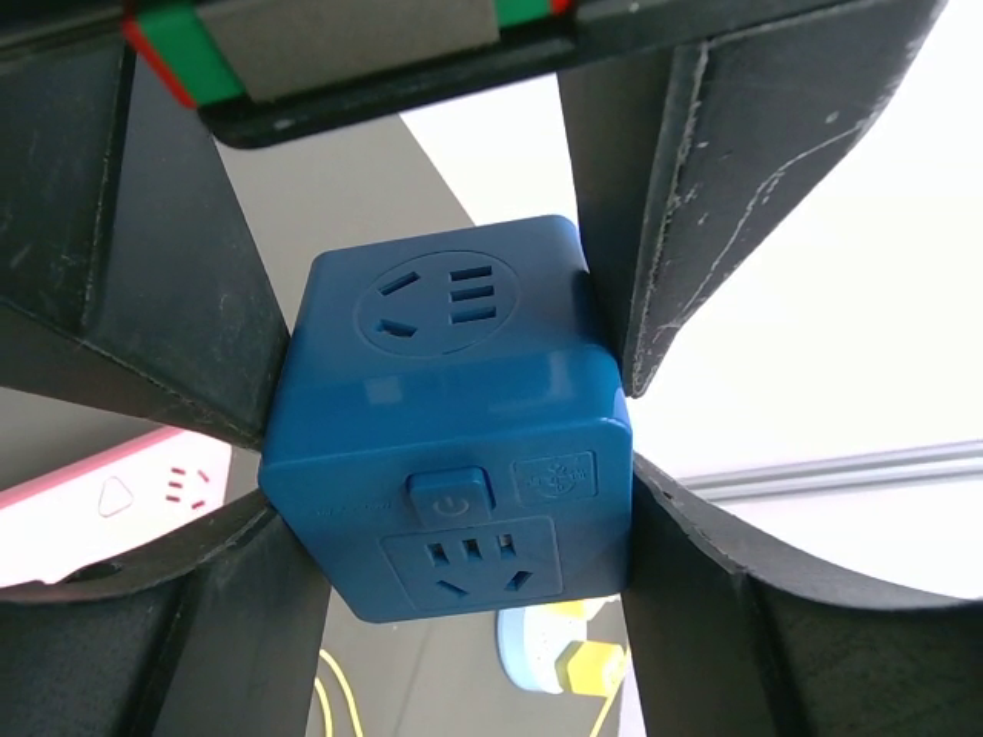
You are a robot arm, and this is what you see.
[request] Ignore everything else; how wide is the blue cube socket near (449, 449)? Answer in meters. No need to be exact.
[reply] Something like 0.06 meters.
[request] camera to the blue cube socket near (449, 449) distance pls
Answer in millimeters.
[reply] 89 millimeters.
